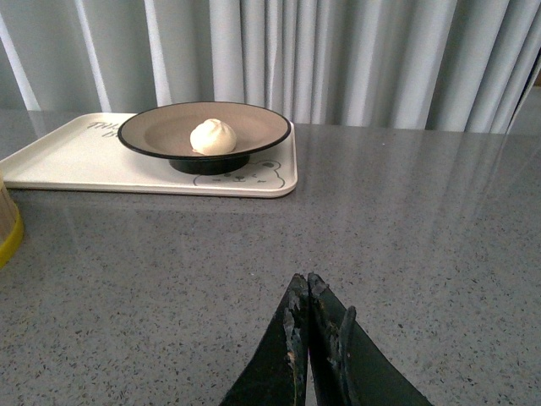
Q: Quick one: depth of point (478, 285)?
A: 0.277 meters
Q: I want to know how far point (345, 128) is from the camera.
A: 0.625 meters
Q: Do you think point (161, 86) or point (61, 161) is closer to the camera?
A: point (61, 161)
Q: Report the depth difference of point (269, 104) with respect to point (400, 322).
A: 0.387 meters
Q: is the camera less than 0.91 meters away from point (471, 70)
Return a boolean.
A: true
